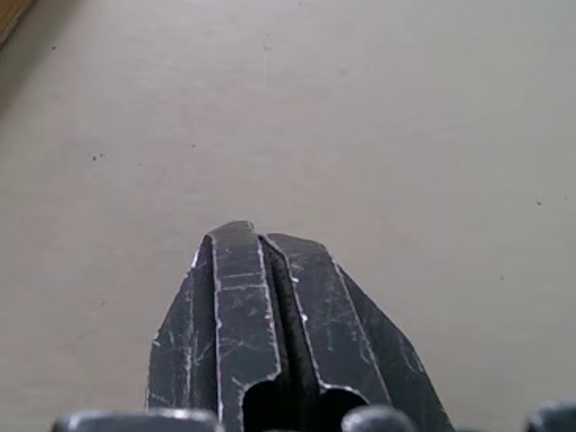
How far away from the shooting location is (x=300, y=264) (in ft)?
0.268

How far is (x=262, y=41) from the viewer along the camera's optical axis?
0.182m

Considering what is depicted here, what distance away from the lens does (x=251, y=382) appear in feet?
0.206

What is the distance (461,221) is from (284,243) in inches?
2.59

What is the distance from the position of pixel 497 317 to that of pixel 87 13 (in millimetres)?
146

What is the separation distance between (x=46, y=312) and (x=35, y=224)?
2.5 centimetres

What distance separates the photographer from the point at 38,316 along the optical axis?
0.127 metres

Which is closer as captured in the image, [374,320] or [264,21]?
[374,320]

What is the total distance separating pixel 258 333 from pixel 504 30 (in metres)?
0.149

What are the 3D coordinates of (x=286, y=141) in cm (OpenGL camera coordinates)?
(-0.1, 1.9, -15.9)

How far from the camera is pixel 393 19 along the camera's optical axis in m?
0.189

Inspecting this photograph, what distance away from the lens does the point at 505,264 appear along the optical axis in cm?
13.9

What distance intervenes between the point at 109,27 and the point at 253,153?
68 mm

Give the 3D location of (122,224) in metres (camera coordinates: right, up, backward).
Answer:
(-0.039, -0.002, -0.142)

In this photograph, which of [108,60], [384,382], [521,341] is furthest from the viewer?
[108,60]

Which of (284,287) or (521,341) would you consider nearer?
(284,287)

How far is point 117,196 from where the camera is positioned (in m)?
0.147

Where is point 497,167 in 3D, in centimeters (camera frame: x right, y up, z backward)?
(5.0, 1.1, -15.6)

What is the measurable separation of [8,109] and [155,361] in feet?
0.395

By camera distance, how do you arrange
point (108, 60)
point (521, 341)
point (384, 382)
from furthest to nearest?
point (108, 60) → point (521, 341) → point (384, 382)

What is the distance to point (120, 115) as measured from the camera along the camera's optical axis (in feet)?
0.536

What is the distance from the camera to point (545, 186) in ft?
0.500

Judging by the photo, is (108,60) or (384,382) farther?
(108,60)
